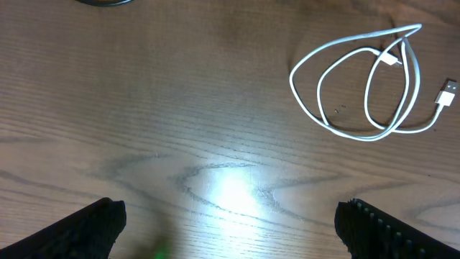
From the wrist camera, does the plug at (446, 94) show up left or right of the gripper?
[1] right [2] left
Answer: 1
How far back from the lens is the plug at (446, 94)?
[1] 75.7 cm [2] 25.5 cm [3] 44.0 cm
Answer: 2
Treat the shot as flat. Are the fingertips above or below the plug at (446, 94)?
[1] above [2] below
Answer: 2
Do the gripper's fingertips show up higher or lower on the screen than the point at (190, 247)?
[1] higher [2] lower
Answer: 1
